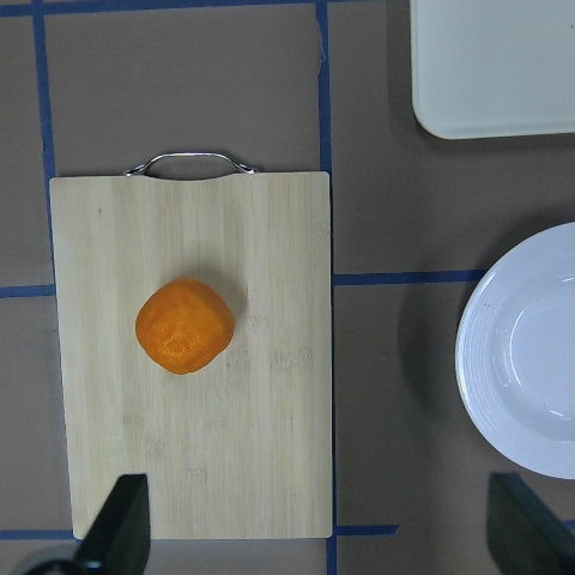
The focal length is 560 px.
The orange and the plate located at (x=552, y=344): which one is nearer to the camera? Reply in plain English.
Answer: The orange.
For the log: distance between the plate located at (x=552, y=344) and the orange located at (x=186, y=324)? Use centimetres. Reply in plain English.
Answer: About 32.2 centimetres, straight-line.
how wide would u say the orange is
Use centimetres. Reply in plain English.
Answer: I'd put it at 7.3 centimetres.
